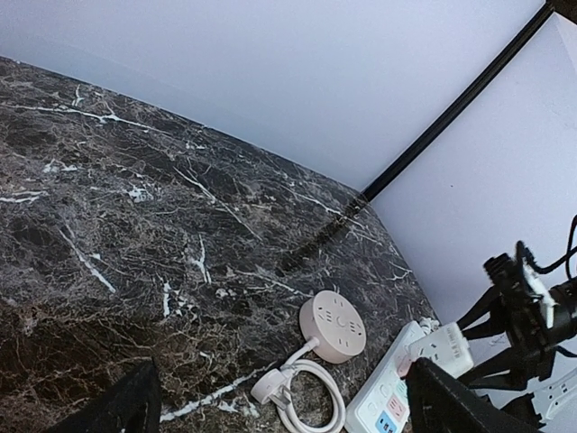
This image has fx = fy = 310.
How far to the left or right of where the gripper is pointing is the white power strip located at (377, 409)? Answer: right: 11.3 cm
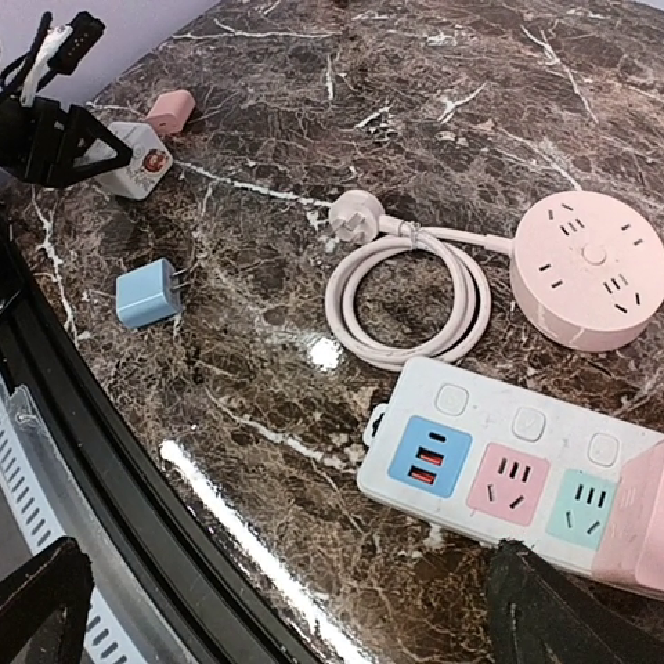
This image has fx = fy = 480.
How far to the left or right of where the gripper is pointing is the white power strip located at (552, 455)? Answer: right: 12.6 cm
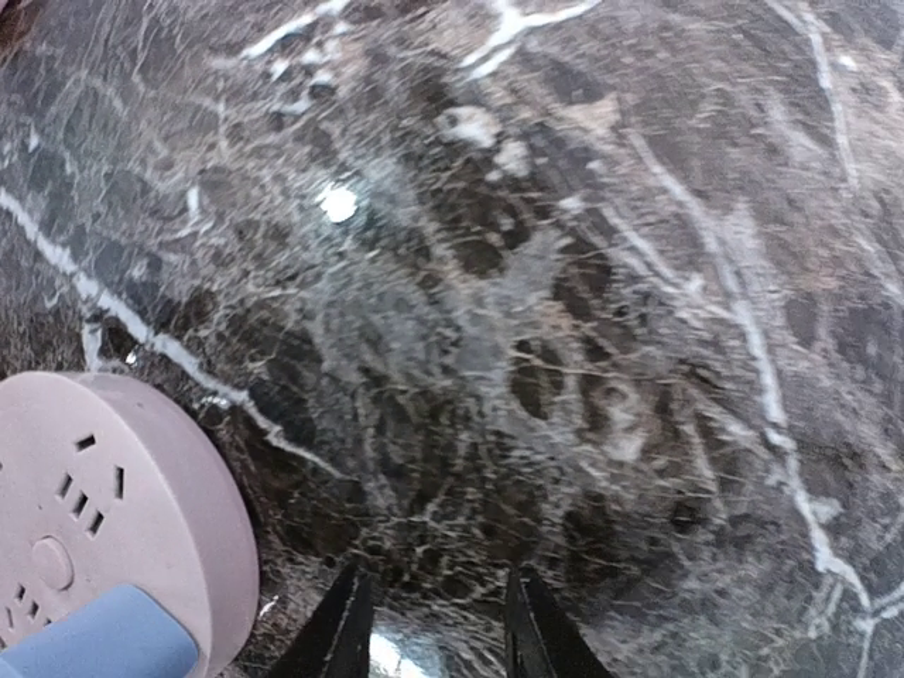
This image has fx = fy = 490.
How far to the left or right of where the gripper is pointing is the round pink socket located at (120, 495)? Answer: left: 7.3 cm
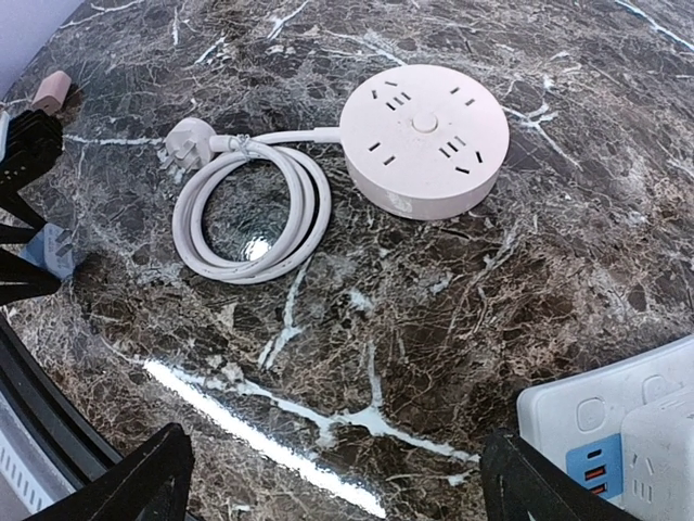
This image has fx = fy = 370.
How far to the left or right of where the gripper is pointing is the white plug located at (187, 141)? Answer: left: 10.0 cm
